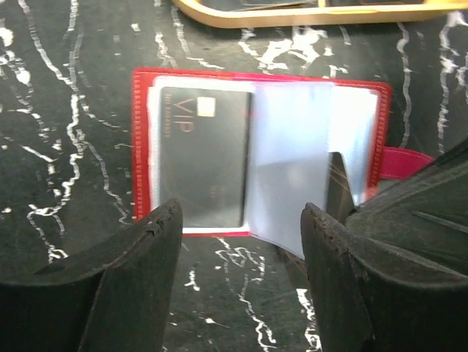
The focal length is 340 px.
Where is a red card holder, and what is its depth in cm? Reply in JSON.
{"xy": [141, 151], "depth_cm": 20.2}
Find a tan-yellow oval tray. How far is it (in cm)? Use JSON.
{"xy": [326, 12], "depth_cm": 16.9}
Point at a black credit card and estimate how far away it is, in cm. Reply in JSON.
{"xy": [204, 158], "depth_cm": 20.1}
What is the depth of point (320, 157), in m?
0.210
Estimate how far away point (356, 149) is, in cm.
21.3
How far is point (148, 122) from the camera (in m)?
0.197
